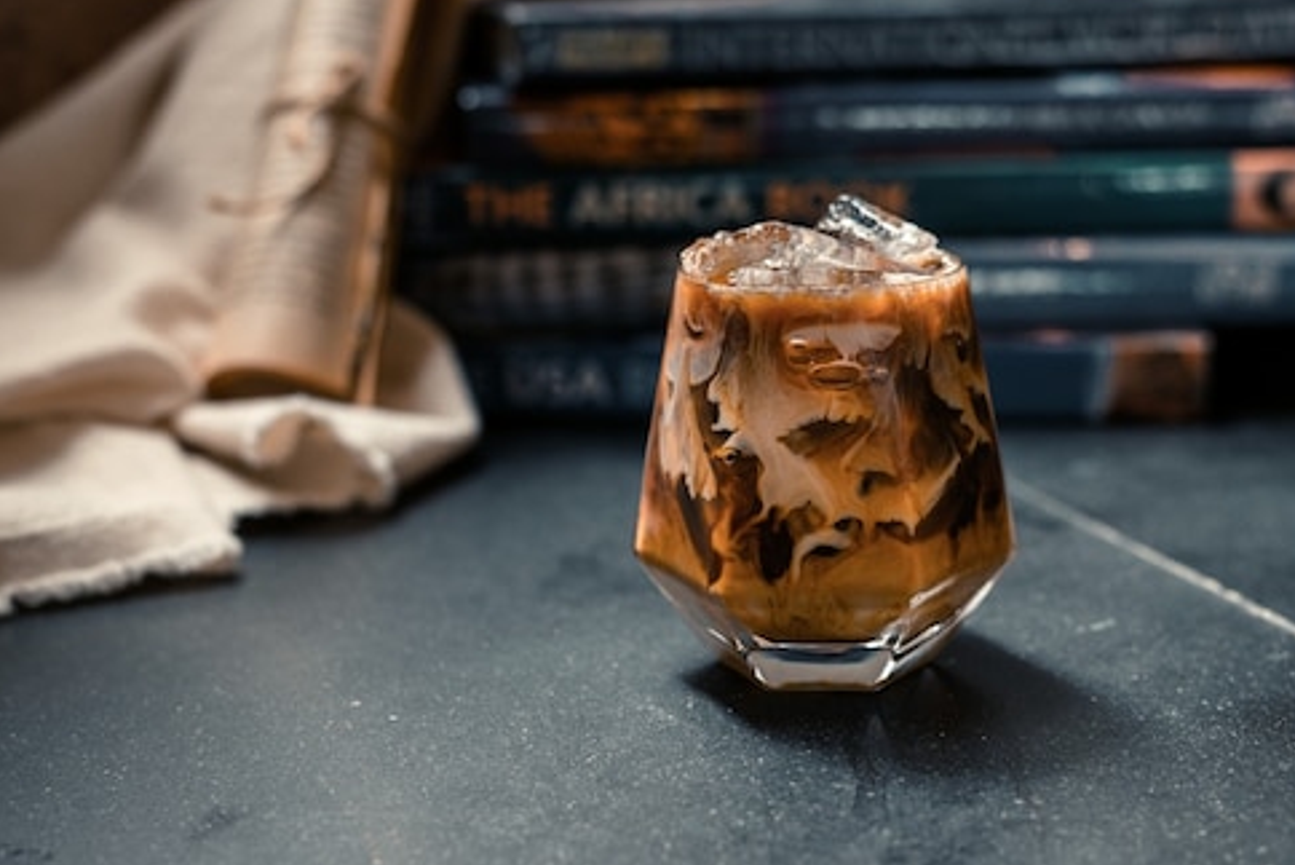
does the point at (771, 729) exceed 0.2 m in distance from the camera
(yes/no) yes
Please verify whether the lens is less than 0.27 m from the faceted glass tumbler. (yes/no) no
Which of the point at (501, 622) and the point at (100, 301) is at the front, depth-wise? the point at (501, 622)
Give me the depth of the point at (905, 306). 0.598 m
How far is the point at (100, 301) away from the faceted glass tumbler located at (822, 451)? 0.271 m
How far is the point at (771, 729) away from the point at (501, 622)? 0.091 m
